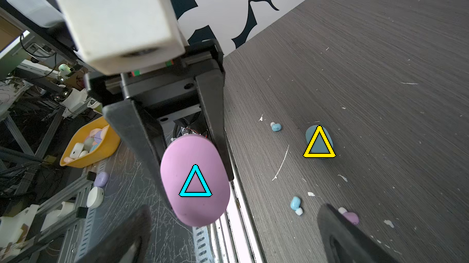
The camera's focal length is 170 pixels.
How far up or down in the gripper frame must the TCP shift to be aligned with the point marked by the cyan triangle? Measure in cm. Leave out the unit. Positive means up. 0.3
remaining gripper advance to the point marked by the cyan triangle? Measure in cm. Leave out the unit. 1.8
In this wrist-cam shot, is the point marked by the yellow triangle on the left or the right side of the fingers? right
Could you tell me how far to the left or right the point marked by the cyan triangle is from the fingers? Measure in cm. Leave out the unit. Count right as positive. -2.8
